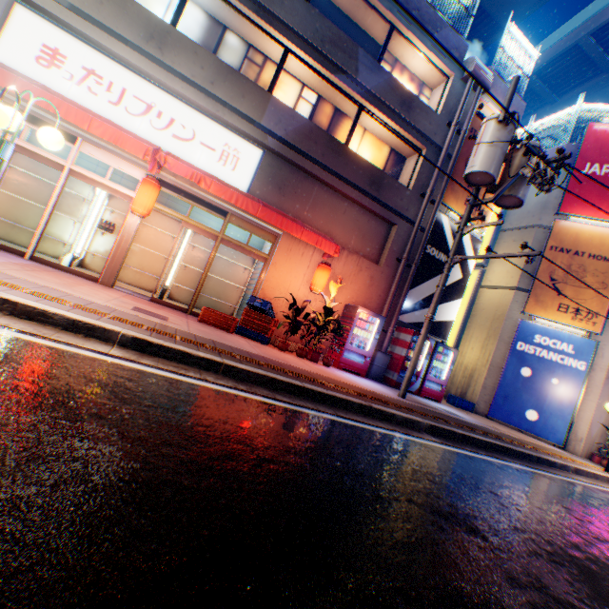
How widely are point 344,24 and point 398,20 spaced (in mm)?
1789

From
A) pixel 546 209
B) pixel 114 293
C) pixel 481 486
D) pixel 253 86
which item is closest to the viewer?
pixel 481 486

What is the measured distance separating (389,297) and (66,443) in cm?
987

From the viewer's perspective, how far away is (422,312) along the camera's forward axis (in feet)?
37.2

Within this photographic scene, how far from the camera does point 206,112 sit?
8.41m

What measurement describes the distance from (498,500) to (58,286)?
7.30m

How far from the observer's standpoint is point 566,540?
10.7 feet

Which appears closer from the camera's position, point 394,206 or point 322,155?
point 322,155

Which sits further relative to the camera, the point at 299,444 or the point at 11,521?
the point at 299,444

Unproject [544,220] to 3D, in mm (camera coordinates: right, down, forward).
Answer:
(10665, -3738, 13516)

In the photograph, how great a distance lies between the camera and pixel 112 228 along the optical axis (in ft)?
28.9

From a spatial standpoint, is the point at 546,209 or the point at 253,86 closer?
the point at 253,86

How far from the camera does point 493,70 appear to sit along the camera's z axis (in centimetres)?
1205

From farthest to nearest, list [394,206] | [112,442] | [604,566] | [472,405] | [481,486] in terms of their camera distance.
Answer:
[472,405], [394,206], [481,486], [604,566], [112,442]

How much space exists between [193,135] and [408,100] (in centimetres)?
742

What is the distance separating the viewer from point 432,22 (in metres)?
10.7

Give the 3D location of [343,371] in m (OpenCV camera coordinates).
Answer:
(1.22, 2.08, 9.44)

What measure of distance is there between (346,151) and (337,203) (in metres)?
1.61

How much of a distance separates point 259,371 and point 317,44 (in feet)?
32.8

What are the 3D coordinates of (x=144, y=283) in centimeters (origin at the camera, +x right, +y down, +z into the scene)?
(-509, -68, 966)

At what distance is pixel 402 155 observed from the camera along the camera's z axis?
11828 millimetres

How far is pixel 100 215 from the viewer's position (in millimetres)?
9102

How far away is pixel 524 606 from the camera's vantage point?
75.2 inches
